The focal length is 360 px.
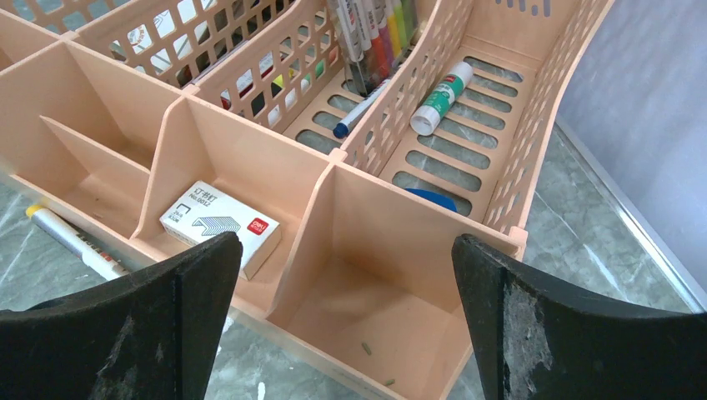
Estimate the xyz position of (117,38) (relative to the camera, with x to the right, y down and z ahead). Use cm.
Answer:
(-14.2, -9.3, 20.9)

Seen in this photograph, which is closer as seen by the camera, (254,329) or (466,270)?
(466,270)

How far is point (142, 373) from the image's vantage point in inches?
3.30

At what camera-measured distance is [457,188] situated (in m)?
0.259

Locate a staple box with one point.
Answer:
[218,227]

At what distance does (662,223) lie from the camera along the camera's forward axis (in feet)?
0.928

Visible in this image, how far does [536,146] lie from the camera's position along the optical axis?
0.176 meters

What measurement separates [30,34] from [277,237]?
0.175 m

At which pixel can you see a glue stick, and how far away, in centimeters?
(440, 98), 27.5 centimeters

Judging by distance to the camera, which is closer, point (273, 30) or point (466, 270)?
point (466, 270)

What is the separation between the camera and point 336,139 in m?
0.278

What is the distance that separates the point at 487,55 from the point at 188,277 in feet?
1.106

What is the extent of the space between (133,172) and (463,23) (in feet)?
0.906

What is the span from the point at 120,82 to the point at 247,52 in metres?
0.068

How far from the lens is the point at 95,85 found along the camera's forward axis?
204 mm

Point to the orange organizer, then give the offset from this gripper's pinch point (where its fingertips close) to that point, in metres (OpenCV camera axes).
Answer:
[392,217], offset (0.020, -0.011, 0.006)

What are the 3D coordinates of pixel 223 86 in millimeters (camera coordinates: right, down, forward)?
(-70, -58, 185)

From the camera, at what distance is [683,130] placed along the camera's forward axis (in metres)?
0.262

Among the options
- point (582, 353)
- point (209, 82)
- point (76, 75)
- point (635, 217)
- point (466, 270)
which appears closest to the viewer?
point (582, 353)

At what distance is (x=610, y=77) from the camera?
0.306 metres
